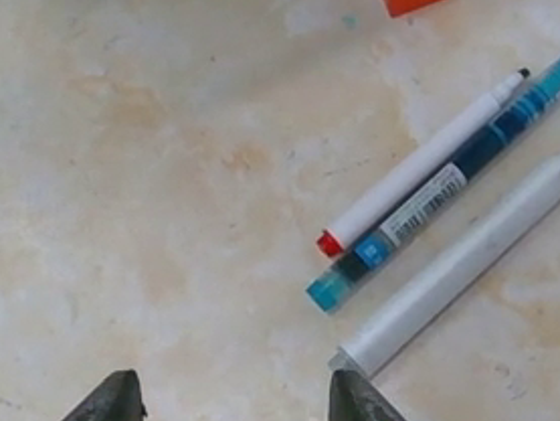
closer to camera (the point at (245, 69) vs the point at (320, 397)) ... The point at (320, 397)
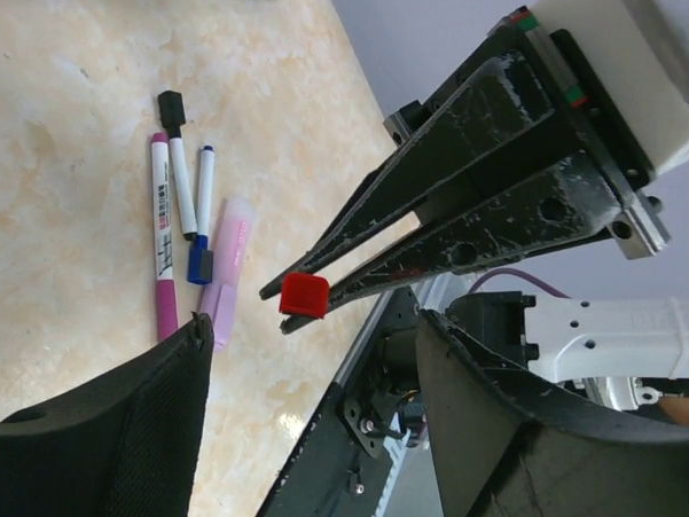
closer to camera (the point at (32, 338) vs the point at (347, 28)) ... The point at (32, 338)
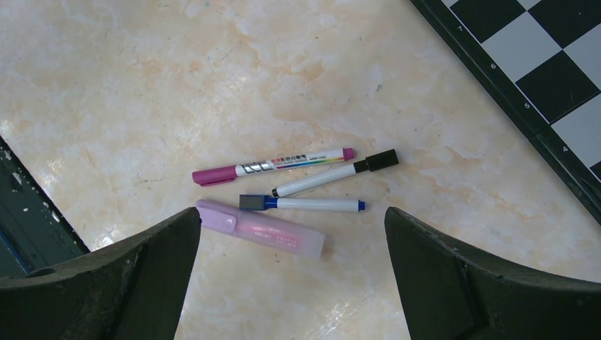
closer to camera (the point at (69, 297) vs the point at (159, 181)) ... The point at (69, 297)
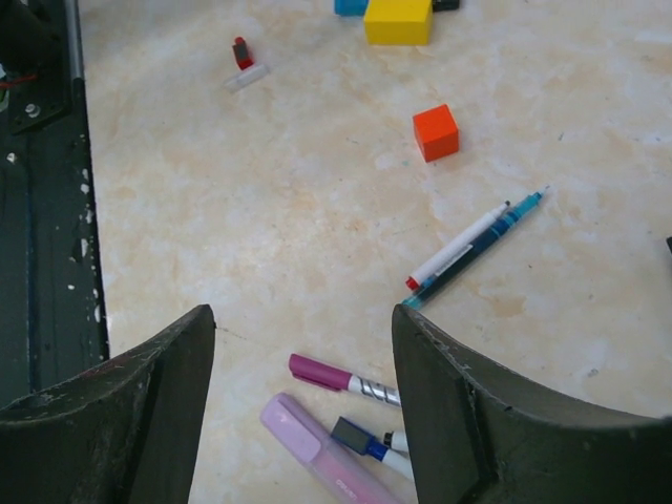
closer to camera (the point at (469, 249) vs the point at (196, 192)) ... The point at (469, 249)
